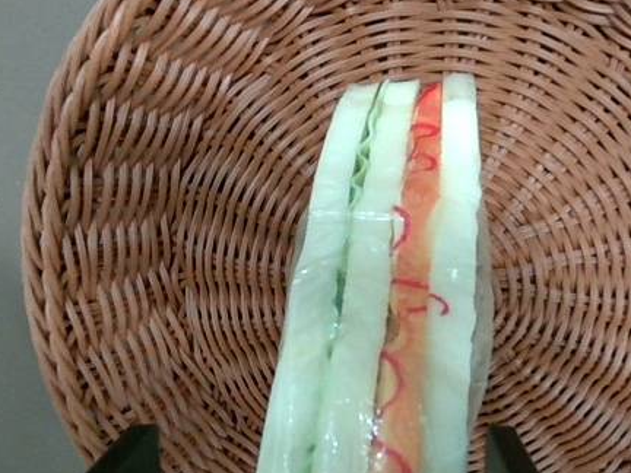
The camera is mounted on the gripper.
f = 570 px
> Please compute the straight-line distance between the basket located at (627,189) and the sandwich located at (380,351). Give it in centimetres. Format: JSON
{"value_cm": 12.6}
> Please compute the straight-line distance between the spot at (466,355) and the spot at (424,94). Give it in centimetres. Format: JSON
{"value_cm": 9.1}
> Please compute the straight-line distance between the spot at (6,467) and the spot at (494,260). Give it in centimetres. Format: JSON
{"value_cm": 26.4}
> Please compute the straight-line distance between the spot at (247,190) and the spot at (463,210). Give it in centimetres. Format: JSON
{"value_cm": 10.5}
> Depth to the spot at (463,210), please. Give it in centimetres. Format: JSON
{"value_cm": 15.6}
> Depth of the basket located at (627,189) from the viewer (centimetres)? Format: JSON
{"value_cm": 20.0}
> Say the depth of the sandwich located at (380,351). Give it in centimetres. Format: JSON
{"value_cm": 13.7}
